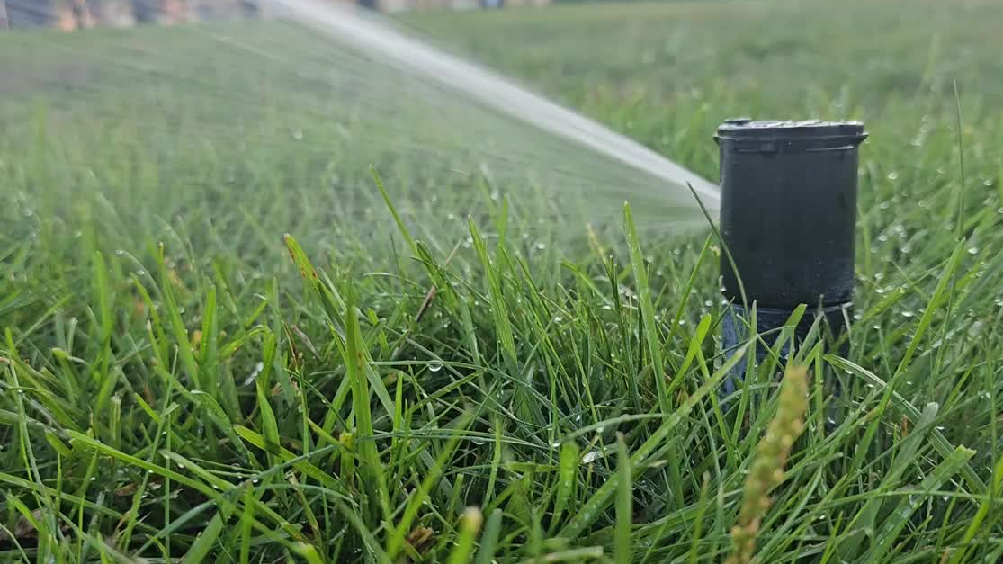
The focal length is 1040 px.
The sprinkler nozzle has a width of 4 centimetres.
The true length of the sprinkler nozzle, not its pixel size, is 7 centimetres.
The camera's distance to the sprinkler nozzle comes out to 29 centimetres.
